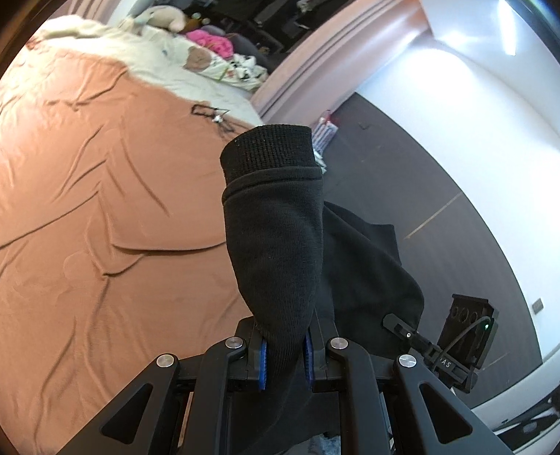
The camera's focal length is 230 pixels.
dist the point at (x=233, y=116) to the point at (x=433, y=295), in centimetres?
157.4 centimetres.

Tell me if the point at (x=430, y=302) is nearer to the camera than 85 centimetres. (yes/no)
No.

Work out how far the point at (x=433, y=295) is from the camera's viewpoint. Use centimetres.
114.7 centimetres.

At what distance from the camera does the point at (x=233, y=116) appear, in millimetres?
1018 millimetres.

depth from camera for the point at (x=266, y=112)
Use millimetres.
1608 millimetres.

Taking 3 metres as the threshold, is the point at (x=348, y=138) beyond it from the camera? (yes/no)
No.

